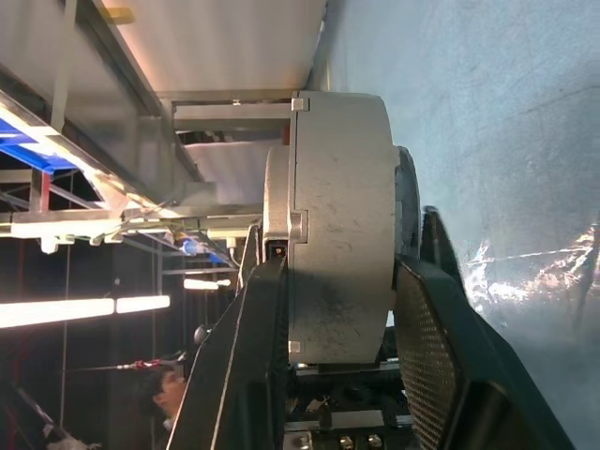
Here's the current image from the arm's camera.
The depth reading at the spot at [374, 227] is 3.4 inches.
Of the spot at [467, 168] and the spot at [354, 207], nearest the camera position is the spot at [354, 207].
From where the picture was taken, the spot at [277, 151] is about 4.1 inches away.
